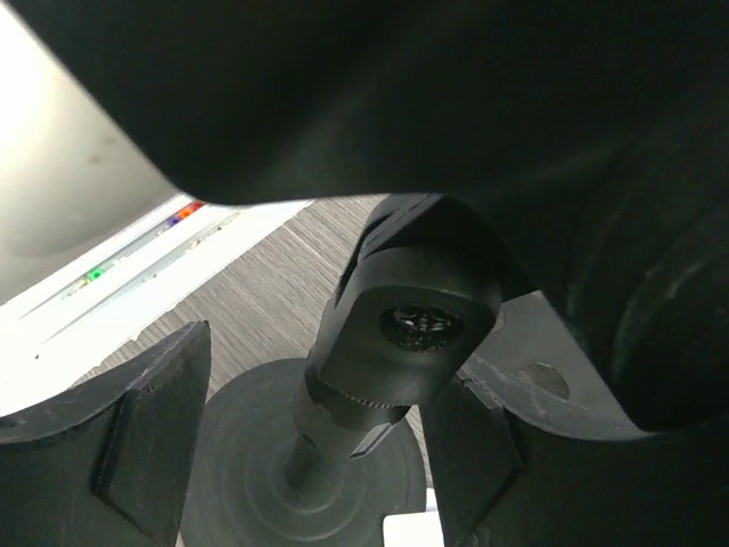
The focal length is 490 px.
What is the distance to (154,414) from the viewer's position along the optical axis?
0.313ft

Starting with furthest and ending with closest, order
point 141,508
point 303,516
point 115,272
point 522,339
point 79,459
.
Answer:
point 115,272 → point 522,339 → point 303,516 → point 141,508 → point 79,459

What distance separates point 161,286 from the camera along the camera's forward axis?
26.0cm

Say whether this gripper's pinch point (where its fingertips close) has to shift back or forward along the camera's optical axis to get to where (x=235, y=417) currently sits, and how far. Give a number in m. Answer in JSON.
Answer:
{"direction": "forward", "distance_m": 0.064}

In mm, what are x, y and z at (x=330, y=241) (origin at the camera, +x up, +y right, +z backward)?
(19, -20, -289)

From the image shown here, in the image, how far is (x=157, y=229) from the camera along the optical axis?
0.286 metres

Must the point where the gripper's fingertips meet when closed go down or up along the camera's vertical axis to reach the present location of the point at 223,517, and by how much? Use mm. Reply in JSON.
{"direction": "down", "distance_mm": 80}

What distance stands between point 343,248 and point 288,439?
0.117 metres

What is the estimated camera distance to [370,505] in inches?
8.11

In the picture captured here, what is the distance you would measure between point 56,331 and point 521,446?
246 millimetres

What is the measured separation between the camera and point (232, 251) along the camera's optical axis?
276 mm

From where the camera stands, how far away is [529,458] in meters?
0.071

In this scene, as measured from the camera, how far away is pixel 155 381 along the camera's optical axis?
96 millimetres

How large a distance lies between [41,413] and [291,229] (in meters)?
0.218

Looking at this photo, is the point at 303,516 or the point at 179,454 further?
the point at 303,516

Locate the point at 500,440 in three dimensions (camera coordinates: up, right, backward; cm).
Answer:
(-2.7, 2.2, -8.1)

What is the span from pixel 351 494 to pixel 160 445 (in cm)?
12.7

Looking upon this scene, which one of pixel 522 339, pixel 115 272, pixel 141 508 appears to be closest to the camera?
pixel 141 508

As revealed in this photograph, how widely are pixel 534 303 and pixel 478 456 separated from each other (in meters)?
0.179

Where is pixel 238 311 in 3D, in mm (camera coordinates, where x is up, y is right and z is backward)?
(-20, -67, -256)

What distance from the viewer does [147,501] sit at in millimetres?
92

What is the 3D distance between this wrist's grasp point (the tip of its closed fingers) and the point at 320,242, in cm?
14.4

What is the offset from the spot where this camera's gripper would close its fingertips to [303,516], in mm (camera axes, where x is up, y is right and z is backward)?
(-81, -8, -50)

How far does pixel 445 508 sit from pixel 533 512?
0.162 ft

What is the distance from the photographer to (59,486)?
60 millimetres

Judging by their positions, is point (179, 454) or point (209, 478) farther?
point (209, 478)

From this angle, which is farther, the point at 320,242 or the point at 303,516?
the point at 320,242
